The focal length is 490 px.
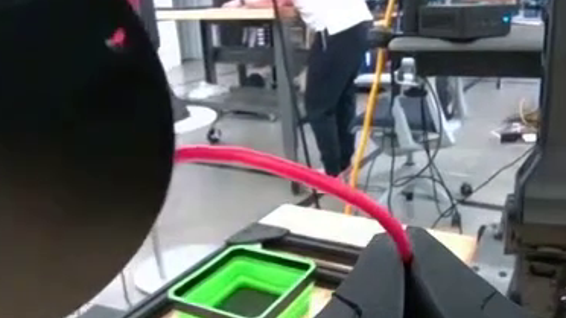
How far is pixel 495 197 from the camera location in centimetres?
244.5

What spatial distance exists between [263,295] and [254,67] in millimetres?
3283

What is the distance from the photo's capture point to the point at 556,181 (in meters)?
0.39

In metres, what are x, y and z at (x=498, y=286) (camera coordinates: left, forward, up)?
(-0.223, 0.483, -0.133)

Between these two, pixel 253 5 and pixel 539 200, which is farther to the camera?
pixel 253 5

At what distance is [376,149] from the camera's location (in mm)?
2569

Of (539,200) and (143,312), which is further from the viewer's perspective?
(143,312)

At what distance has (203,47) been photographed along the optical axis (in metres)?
3.64

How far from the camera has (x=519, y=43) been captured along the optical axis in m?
0.74

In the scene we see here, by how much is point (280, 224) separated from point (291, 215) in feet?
0.13

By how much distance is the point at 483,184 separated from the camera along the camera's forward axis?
2.54 meters

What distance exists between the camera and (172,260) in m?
2.14

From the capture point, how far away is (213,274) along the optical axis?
549 mm

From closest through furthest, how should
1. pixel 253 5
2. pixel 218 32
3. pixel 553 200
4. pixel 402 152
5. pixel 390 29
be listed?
pixel 553 200 → pixel 390 29 → pixel 402 152 → pixel 253 5 → pixel 218 32

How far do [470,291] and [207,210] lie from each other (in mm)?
2613

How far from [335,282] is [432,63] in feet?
1.44

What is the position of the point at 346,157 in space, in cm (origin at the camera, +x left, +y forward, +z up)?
(-34.9, 266.8, 0.9)
